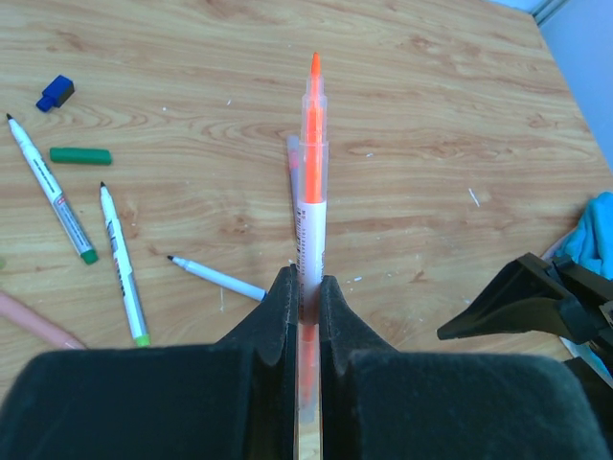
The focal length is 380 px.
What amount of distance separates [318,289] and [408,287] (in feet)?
0.918

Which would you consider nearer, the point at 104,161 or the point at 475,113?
the point at 104,161

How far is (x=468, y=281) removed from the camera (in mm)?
424

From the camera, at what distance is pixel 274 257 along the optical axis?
338 mm

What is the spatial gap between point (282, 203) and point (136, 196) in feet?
0.420

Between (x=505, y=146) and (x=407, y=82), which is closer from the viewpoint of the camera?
(x=407, y=82)

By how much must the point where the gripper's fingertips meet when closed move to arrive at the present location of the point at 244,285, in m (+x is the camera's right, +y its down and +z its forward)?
(-0.055, 0.024, 0.160)

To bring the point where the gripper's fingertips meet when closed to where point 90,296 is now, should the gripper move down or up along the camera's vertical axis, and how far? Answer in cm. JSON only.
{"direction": "down", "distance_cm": 2.7}

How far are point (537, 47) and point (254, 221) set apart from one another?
72.1 centimetres

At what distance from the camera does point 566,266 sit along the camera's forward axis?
0.767ft

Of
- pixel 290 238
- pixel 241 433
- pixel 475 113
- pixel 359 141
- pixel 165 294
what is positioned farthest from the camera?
pixel 475 113

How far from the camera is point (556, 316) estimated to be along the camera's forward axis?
180 millimetres

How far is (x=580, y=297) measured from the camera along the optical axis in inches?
8.47

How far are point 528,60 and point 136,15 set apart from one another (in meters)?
0.667

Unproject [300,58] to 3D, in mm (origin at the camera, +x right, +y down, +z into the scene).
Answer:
(-14, -208, 445)

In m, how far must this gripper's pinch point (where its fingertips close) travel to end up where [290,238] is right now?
0.203

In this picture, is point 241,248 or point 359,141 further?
point 359,141

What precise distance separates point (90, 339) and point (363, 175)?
0.298 metres

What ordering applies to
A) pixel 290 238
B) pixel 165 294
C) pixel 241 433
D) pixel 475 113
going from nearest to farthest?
pixel 241 433, pixel 165 294, pixel 290 238, pixel 475 113

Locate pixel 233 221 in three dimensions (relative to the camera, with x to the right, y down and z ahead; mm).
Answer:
(-71, -10, 334)

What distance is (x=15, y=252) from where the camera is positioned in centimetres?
25.9

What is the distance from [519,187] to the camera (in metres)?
0.531

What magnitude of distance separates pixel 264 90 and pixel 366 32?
211mm

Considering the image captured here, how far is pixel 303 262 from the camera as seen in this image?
13.0cm

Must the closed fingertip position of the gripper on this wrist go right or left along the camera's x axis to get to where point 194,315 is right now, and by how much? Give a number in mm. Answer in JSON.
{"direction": "left", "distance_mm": 91}

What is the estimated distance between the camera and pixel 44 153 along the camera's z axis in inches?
11.42

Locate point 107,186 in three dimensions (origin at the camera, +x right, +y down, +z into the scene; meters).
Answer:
(-0.166, -0.038, 0.301)
